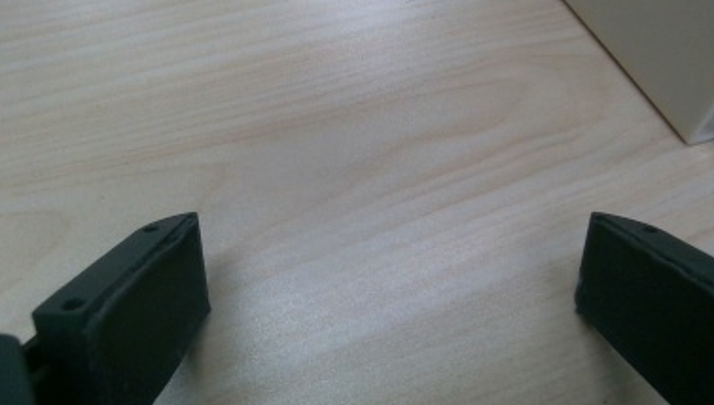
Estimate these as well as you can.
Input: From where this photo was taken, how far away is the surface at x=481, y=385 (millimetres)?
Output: 121
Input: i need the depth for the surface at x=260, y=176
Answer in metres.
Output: 0.154
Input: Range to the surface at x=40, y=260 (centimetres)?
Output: 13.8
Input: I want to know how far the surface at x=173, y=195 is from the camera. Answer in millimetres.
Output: 151
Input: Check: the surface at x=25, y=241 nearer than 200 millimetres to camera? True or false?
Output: True.
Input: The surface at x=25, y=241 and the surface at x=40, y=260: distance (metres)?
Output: 0.011
